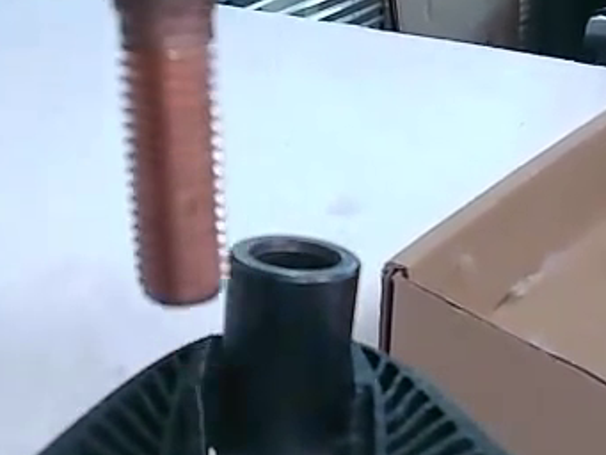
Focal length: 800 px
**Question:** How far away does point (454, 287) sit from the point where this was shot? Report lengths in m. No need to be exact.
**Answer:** 0.21

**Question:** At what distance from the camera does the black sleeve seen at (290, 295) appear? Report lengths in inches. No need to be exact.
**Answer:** 4

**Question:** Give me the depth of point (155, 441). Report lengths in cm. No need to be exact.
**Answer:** 10

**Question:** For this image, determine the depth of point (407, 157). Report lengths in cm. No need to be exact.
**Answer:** 37

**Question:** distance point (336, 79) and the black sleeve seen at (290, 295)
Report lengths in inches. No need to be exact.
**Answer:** 15

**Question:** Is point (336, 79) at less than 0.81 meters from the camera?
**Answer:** Yes

